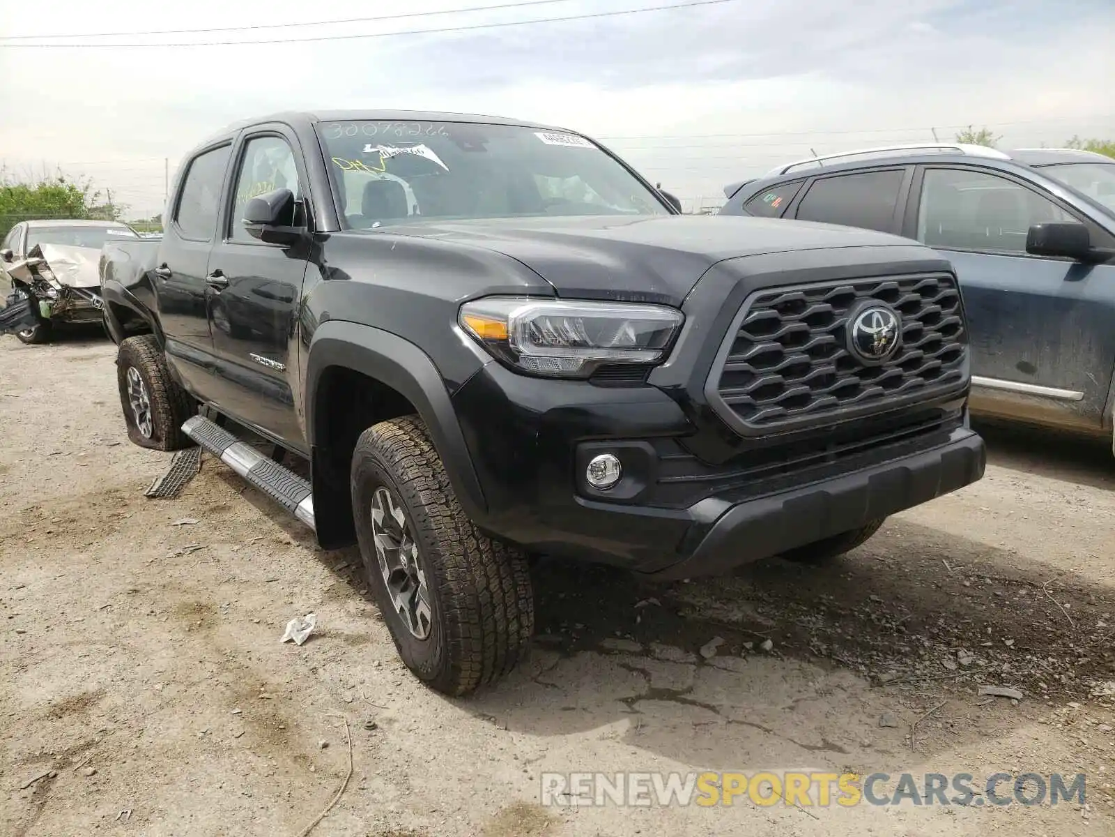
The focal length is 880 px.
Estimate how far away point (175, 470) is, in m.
5.129
